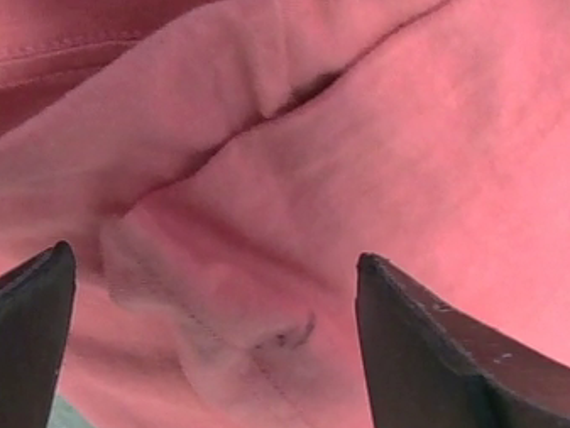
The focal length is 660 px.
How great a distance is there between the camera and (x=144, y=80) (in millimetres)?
139

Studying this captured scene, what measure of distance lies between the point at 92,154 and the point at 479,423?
0.339 ft

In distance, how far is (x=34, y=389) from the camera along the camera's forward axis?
0.12 meters

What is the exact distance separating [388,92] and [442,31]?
0.71 inches

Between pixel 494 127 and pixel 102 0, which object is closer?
pixel 102 0

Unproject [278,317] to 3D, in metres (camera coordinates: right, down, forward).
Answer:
(-0.002, 0.026, 0.167)

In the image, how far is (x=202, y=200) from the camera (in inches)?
6.35

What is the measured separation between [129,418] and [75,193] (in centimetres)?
8.3

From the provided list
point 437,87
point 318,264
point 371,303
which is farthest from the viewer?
point 318,264

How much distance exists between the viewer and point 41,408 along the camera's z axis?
0.12m

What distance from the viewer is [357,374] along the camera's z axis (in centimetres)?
18.8

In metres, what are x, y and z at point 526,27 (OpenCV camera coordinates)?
(0.057, -0.044, 0.158)

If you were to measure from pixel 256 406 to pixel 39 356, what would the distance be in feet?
0.24

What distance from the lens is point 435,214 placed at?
0.18 metres

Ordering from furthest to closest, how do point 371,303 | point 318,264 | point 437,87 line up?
point 318,264 > point 437,87 > point 371,303

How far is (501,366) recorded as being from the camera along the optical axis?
86 mm

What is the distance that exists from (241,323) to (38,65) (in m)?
0.08

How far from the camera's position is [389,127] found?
0.530 feet

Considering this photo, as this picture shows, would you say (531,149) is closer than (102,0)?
No

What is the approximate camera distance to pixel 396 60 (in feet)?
0.50

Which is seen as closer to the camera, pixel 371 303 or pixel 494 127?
pixel 371 303

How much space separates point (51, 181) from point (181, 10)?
4.9 cm

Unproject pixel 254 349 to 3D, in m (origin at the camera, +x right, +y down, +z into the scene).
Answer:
(-0.008, 0.034, 0.171)
